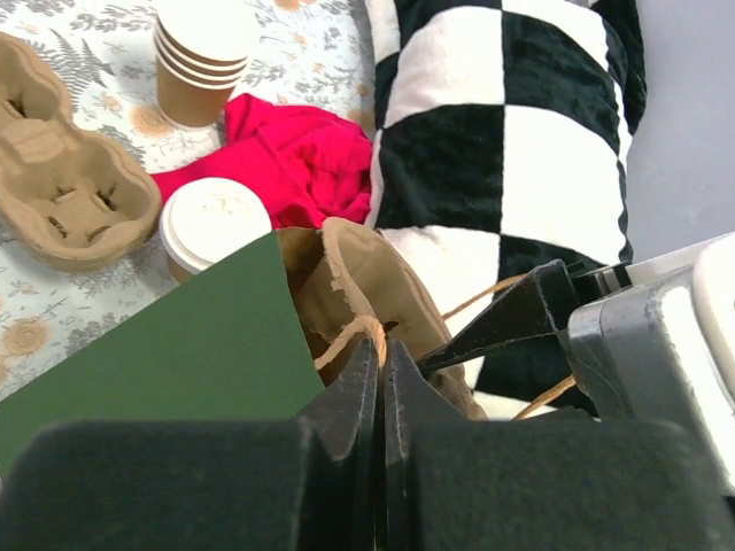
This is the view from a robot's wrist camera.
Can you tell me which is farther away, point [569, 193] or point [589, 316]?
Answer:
point [569, 193]
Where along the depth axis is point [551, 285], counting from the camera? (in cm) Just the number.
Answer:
15.1
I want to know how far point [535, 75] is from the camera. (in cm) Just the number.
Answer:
52.4
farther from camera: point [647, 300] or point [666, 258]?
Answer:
point [666, 258]
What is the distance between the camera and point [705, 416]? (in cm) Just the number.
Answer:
8.7
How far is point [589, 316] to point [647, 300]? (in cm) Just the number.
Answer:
1.3
